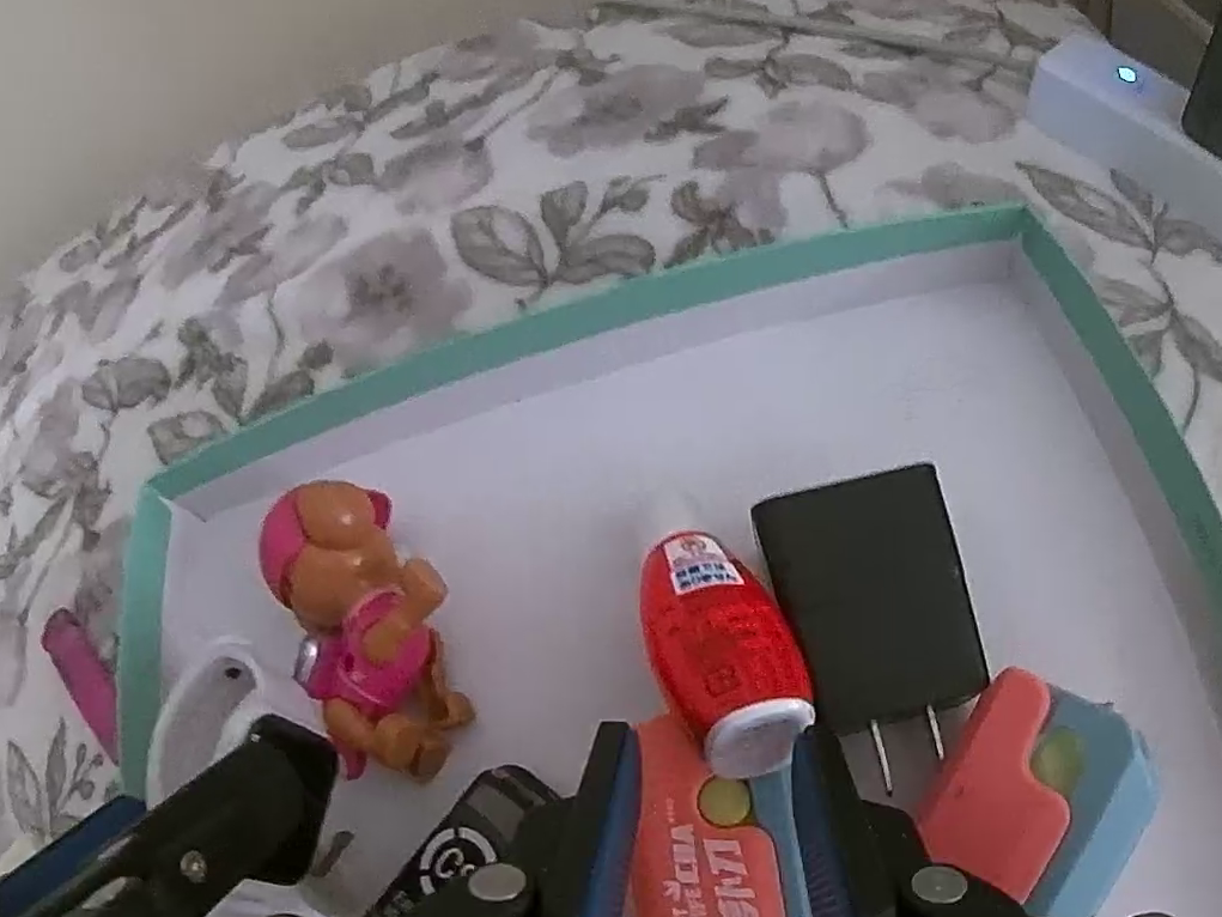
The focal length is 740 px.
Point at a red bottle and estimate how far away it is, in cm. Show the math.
Pixel: (724, 656)
Edge pixels: (654, 673), (778, 609)
Apparent span = sqrt((778 - 654)^2 + (673 - 609)^2) = 140 px
Actual span: about 2.7 cm
Distance = focal length * actual span / apparent span = 740 * 2.7 / 140 = 14.3 cm
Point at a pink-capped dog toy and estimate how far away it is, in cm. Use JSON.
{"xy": [371, 667], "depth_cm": 15.8}
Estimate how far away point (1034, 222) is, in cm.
18.0
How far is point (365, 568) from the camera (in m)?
0.166
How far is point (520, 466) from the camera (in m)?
0.202
